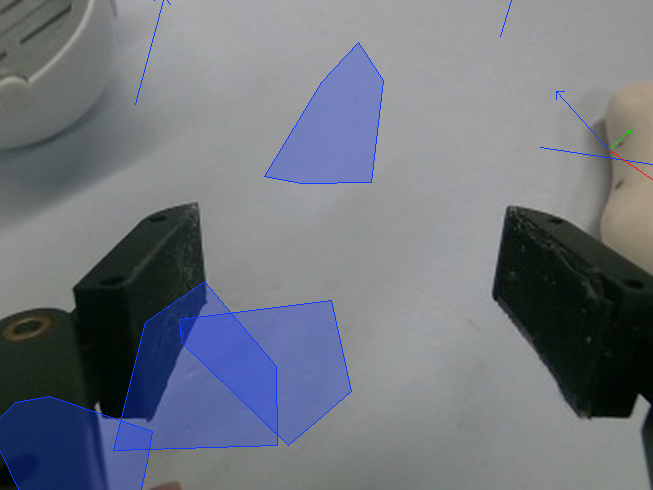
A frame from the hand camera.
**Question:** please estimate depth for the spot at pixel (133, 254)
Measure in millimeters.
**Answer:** approx. 81 mm

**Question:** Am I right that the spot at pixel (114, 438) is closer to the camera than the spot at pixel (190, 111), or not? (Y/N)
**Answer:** Y

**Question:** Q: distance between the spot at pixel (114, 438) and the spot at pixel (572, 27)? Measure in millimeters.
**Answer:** approx. 290 mm

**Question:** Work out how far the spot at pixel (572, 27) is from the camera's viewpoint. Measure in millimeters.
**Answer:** approx. 242 mm

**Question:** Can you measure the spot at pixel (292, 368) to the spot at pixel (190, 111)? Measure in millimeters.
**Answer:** approx. 118 mm

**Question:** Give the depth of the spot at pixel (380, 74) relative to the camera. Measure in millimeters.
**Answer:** approx. 213 mm

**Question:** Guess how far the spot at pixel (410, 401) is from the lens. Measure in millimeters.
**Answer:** approx. 158 mm

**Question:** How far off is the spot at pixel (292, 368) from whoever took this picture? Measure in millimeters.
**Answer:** approx. 157 mm

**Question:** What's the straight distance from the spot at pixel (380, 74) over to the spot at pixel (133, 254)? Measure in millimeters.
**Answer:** approx. 168 mm

